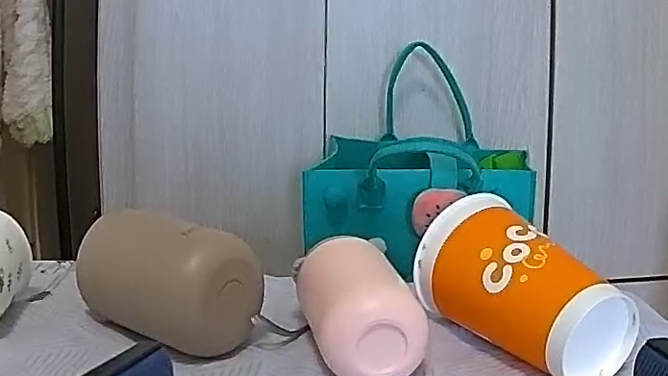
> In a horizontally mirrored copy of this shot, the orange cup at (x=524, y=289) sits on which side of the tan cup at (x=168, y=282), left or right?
Left.
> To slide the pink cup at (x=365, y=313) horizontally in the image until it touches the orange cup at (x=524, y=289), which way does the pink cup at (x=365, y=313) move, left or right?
Right.
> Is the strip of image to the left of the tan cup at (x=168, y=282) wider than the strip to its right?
No.
